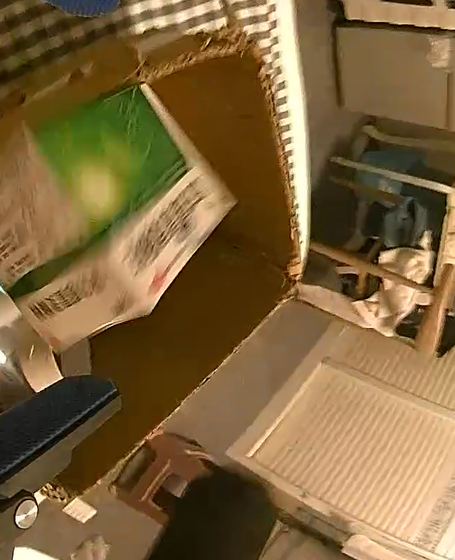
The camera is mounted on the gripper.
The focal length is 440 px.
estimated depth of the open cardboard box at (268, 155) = 1.0 ft
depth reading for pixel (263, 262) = 1.3 ft
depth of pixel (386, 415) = 6.9 ft
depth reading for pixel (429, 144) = 5.9 ft
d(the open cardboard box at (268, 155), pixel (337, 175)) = 5.7 ft
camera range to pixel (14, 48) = 0.9 ft
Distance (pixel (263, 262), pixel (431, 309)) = 4.0 ft
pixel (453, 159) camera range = 5.7 ft
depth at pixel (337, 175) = 6.3 ft
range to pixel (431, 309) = 4.6 ft
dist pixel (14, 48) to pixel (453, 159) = 6.3 ft
